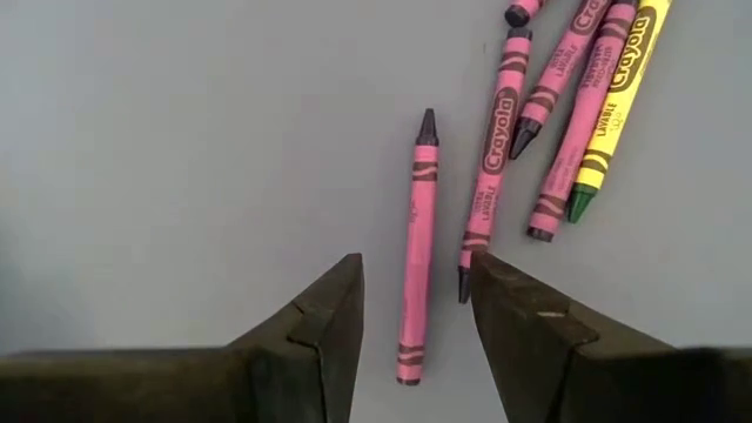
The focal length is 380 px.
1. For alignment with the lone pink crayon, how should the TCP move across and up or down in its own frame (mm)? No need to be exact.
Right: 2 millimetres, then up: 3 millimetres.
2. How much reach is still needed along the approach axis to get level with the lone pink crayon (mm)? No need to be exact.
13 millimetres.
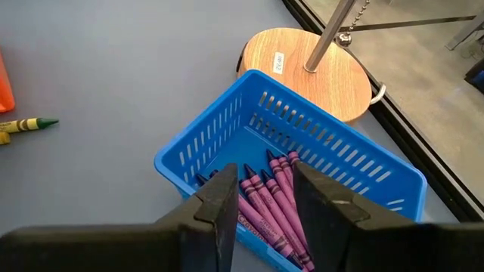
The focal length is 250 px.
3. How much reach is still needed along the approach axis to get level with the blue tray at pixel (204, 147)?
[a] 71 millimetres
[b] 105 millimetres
[a]
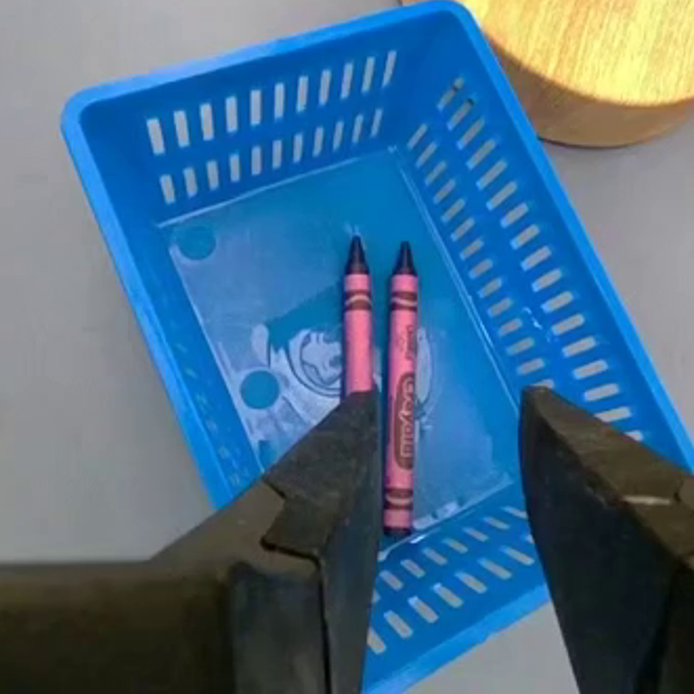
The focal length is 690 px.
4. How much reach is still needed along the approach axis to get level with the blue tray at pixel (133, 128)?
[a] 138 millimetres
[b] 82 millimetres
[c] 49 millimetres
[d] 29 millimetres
[b]
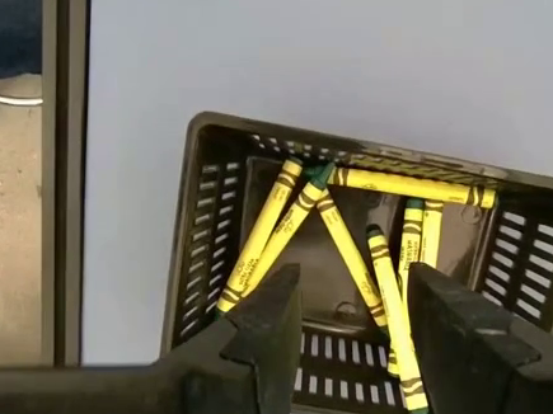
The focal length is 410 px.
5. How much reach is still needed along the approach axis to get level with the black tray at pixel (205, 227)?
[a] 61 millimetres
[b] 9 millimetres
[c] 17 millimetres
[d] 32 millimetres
[a]
